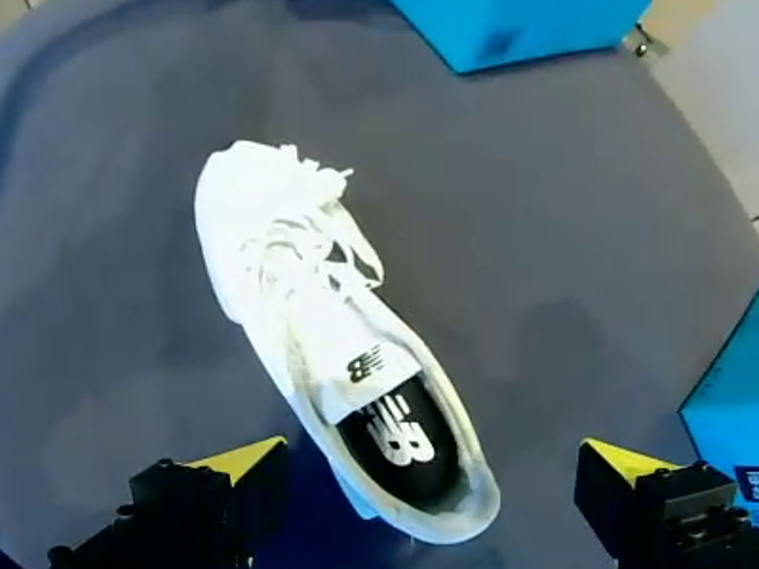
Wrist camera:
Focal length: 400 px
[INFO] true width of the shoe at x=312, y=320: 7.0 cm
[INFO] the dark printed insole at x=392, y=434 z-depth: 23.6 cm
